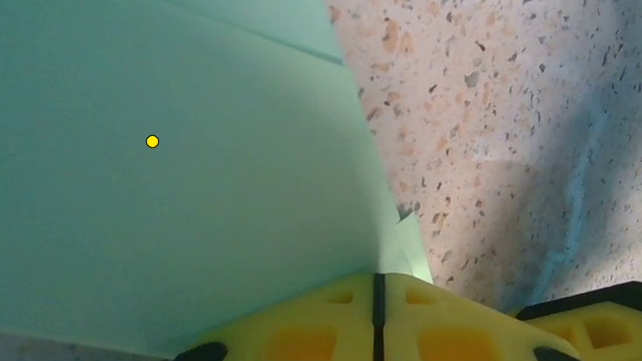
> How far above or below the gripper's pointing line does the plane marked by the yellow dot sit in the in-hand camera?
1.8 inches up.
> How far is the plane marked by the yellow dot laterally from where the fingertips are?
1.1 inches to the left.
